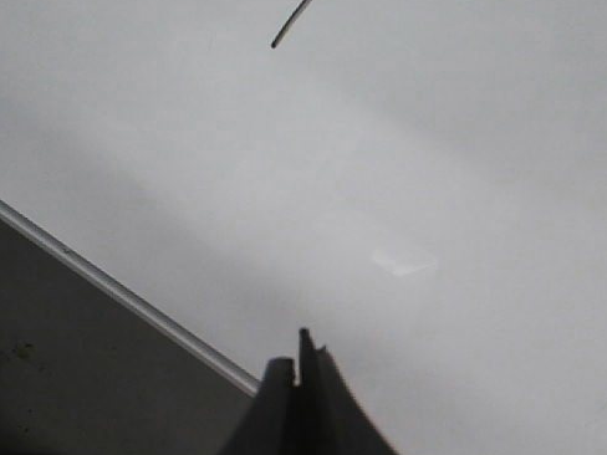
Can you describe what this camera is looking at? A smooth white surface, like a whiteboard or tabletop, fills most of the view, with a pale edge running diagonally along its lower left side. Beyond that edge is a dark grey area, and a thin dark stick-like thing pokes in at the top. A dark, blurry pointed shape, probably part of the gripper, rises from the bottom.
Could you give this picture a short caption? A nearly bare white surface with a slanted edge, seen from a gripper's camera.
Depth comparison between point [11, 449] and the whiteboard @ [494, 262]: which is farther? Point [11, 449].
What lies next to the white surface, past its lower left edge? A dark grey area
